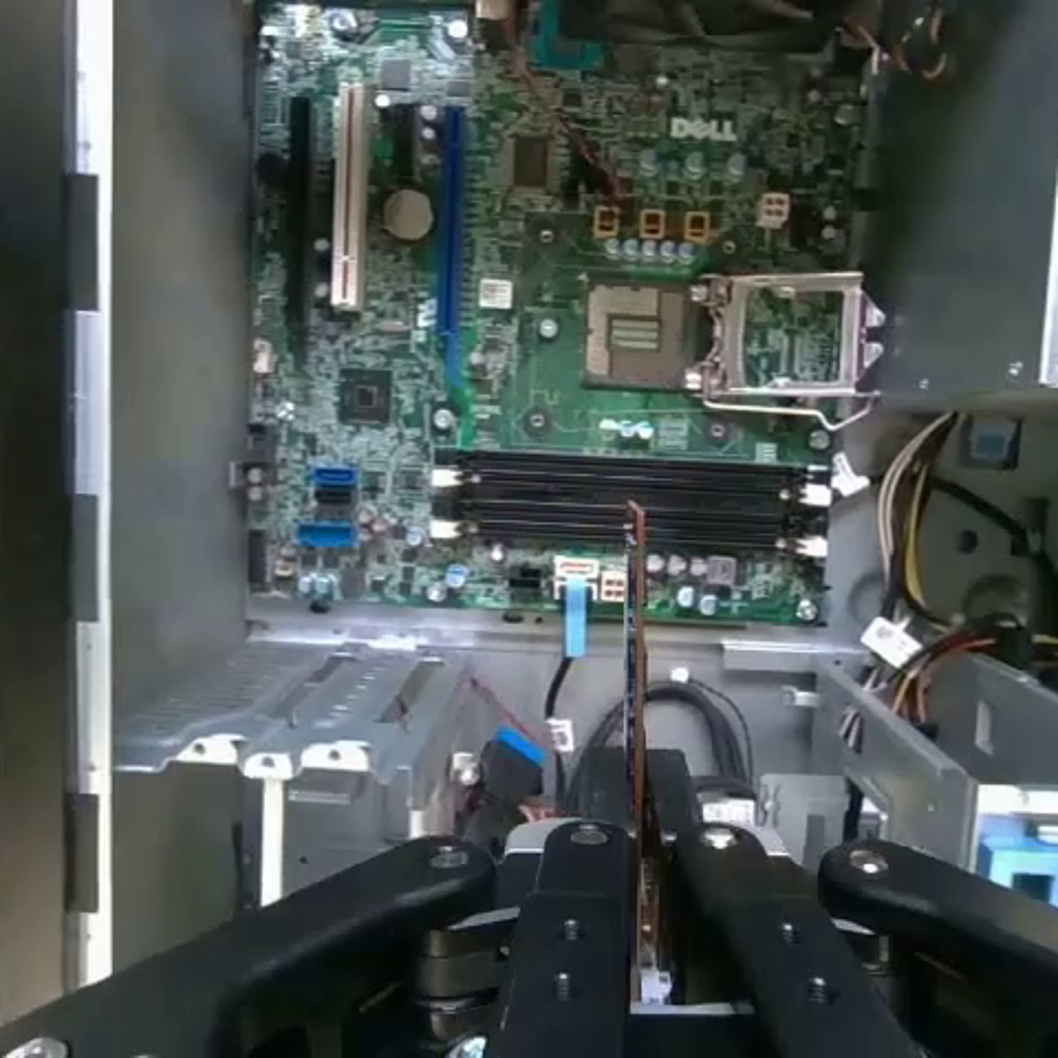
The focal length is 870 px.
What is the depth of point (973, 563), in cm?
37.8
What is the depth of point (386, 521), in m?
0.365
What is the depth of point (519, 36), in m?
0.342
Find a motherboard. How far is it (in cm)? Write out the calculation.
Pixel: (523, 230)
Edge pixels: (253, 299), (848, 318)
Apparent span = sqrt((848 - 253)**2 + (318 - 299)**2) = 595 px
Real span ~ 24.2 cm
Depth = focal length * real span / apparent span = 870 * 24.2 / 595 = 35.4 cm
